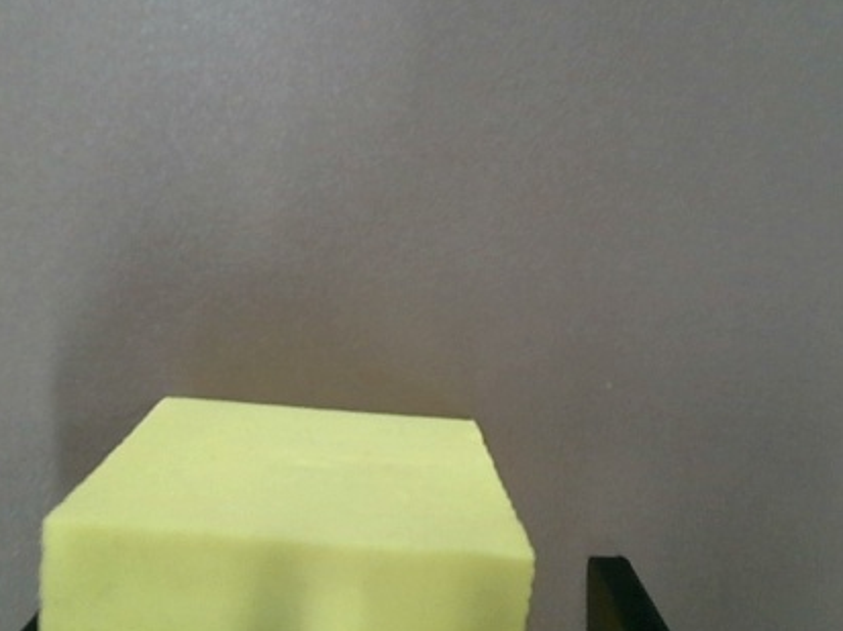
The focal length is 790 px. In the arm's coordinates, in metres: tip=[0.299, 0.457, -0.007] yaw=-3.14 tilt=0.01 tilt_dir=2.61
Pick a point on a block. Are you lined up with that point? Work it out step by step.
Block: at (286, 589)
Where the gripper would land: (355, 570)
Error right in the image ≈ -0.005 m
Error up in the image ≈ 0.029 m (measured parallel to the ground, though from here the point appears below the landing spot)
Image right, in the arm's axes = (cos(yaw), sin(yaw)) = (cos(-3.14), sin(-3.14)) = (-1.000, -0.002)
Image up, in the arm's axes = (-sin(yaw), cos(yaw)) = (0.002, -1.000)
Move = error right × image right + error up × image up = -0.005 × (-1.000, -0.002) + 0.029 × (0.002, -1.000) = (0.005, -0.029) m
New position = tip + move = (0.299, 0.457) + (0.005, -0.029) = (0.304, 0.428) m
Distance to move = √(0.005² + (-0.029)²) = 0.029 m
Lined up (within 0.02 m)? 0.029 ≥ 0.02, so no
